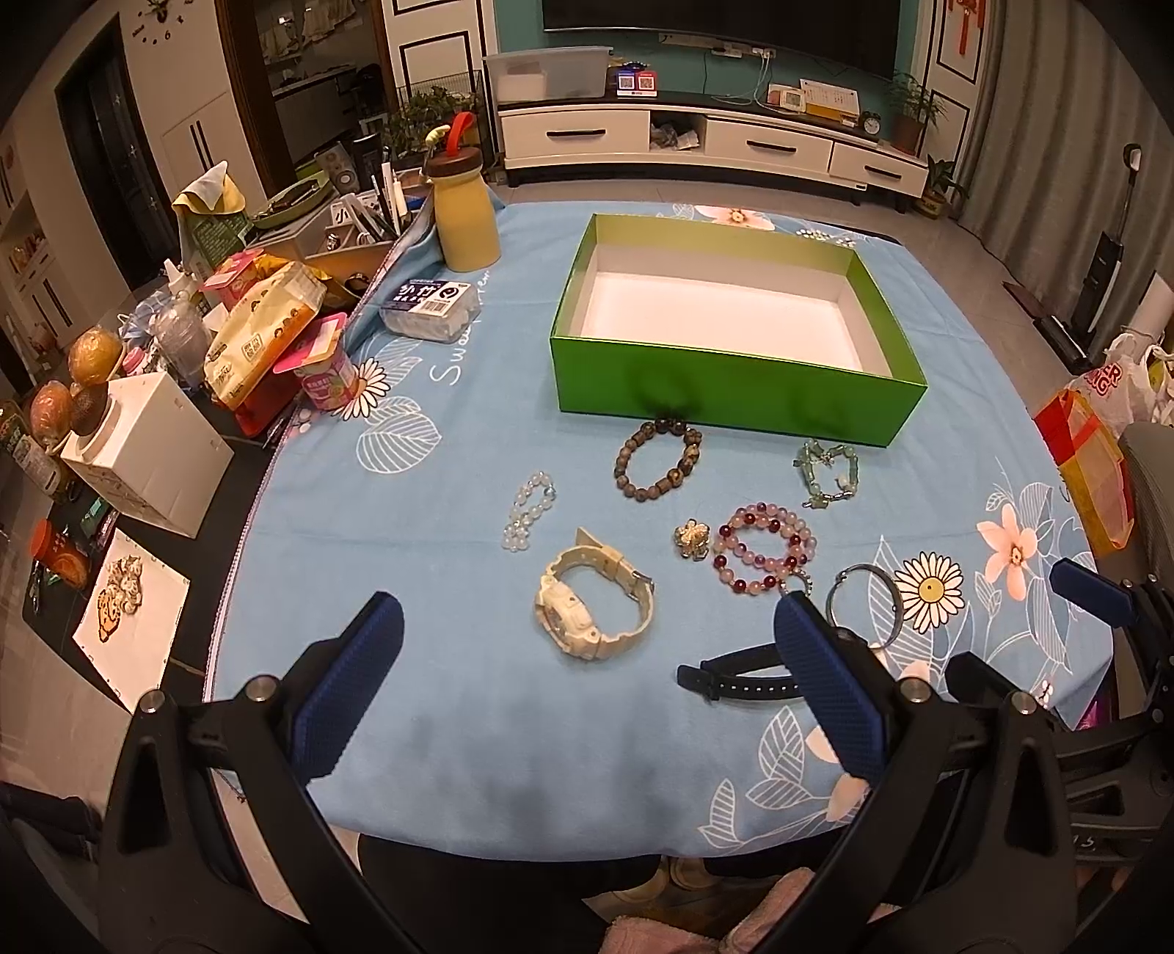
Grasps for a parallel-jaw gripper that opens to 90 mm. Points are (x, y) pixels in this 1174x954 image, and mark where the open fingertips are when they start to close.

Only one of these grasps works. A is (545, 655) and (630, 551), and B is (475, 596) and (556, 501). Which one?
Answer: A

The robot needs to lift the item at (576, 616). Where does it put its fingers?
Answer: [[519, 608], [671, 593]]

